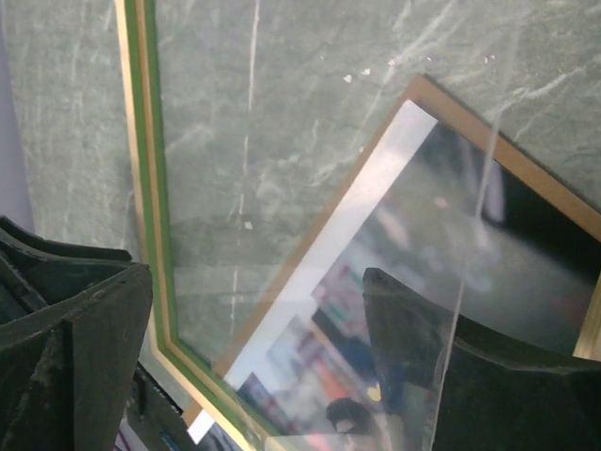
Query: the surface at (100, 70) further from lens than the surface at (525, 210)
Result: yep
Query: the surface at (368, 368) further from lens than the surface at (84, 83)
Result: nope
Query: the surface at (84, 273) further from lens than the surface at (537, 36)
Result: yep
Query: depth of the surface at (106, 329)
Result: 10.5 centimetres
